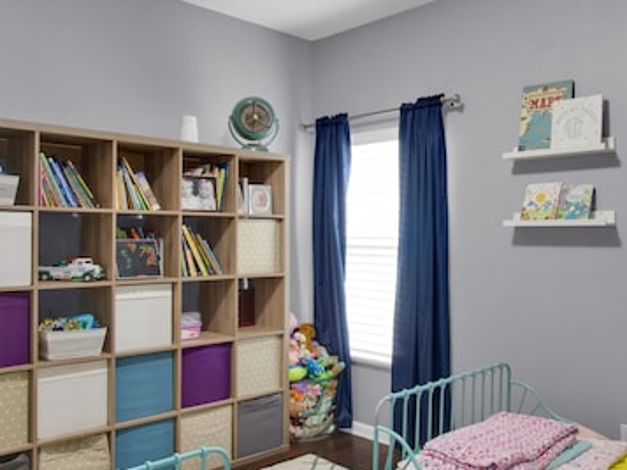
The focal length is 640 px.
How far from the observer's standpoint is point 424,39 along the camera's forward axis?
12.2ft

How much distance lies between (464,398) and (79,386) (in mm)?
1951

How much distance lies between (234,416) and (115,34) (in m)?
2.21

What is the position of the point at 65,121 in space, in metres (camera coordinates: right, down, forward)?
(-1.26, -0.59, 3.45)

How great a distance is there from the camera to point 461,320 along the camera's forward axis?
3.48 m

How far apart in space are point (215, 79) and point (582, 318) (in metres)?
2.56

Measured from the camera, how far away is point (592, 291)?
289 cm

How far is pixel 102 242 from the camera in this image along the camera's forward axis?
128 inches

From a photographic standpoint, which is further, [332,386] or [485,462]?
[332,386]

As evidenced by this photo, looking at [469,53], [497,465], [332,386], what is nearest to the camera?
[497,465]

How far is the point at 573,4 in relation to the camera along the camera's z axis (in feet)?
9.77

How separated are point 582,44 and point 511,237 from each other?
101 centimetres

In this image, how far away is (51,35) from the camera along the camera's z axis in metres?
3.40

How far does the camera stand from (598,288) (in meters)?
2.87

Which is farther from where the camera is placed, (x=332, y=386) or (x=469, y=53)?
(x=332, y=386)

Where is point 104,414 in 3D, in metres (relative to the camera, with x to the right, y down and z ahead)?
(-0.99, 0.87, 3.19)

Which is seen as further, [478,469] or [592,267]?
[592,267]

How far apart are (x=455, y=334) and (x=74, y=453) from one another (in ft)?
6.57

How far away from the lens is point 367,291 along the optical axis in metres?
4.11

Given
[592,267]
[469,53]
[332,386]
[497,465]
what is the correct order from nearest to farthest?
1. [497,465]
2. [592,267]
3. [469,53]
4. [332,386]

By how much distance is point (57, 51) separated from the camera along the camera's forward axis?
3414 mm

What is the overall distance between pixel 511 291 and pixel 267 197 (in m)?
1.54

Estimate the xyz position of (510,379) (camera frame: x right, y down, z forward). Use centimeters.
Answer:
(100, 73, 314)
